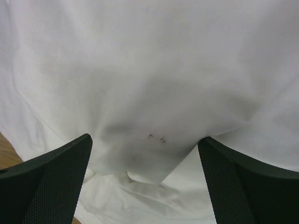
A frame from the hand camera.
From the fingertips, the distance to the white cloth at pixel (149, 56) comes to 6.7 centimetres.
